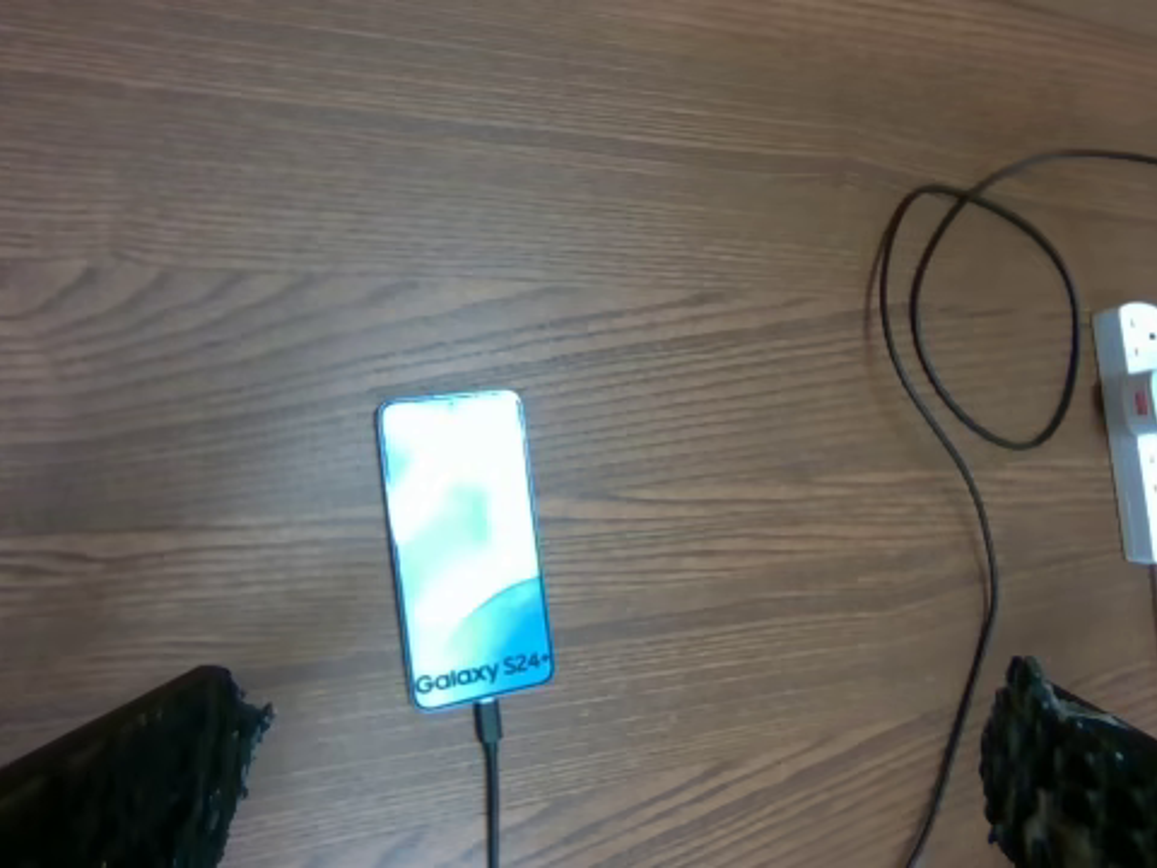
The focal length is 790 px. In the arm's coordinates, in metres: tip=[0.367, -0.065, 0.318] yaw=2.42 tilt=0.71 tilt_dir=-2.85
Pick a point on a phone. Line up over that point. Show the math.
Phone: at (451, 435)
Where the gripper would land: (354, 576)
Error right in the picture ≈ 0.044 m
Error up in the picture ≈ 0.073 m
Picture right, in the arm's axes = (cos(yaw), sin(yaw)) = (cos(2.42), sin(2.42)) = (-0.751, 0.661)
Picture up, in the arm's axes = (-sin(yaw), cos(yaw)) = (-0.661, -0.751)
Move = error right * picture right + error up * picture up = 0.044 * (-0.751, 0.661) + 0.073 * (-0.661, -0.751) = (-0.081, -0.026) m
Goal = tip + move = (0.367, -0.065) + (-0.081, -0.026) = (0.286, -0.091) m
Distance to move = sqrt((-0.081)^2 + (-0.026)^2) = 0.085 m
Lined up before the move (within 0.02 m)? 0.085 >= 0.02, so no
